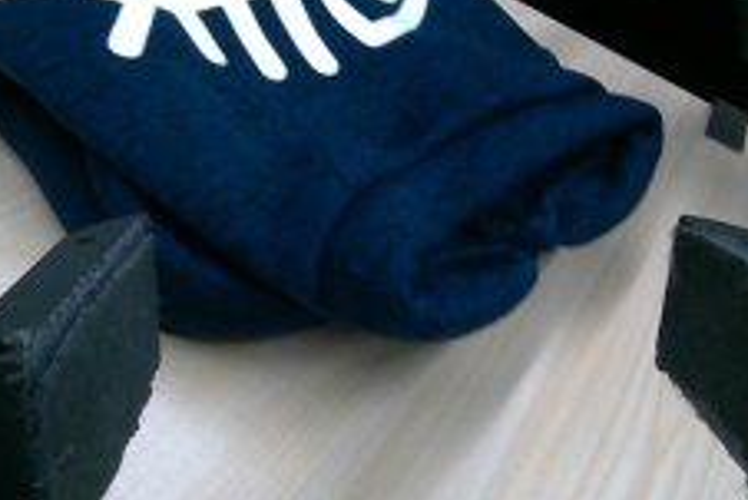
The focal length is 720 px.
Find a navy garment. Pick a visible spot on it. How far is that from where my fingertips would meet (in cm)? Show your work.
Where the fingertips would meet: pixel (409, 263), depth: about 11.4 cm
Navy garment: pixel (286, 91), depth: about 22.8 cm
Forward = object depth - fingertip depth = 22.8 - 11.4 = 11.4 cm
Right of the fingertips: about -2.9 cm
Down from the fingertips: about -4.7 cm
Distance = sqrt(forward^2 + right^2 + down^2) = sqrt(11.4^2 + (-2.9)^2 + (-4.7)^2) = 12.7 cm
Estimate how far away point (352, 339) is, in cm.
21.1
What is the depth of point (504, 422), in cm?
20.5
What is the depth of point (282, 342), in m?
0.203
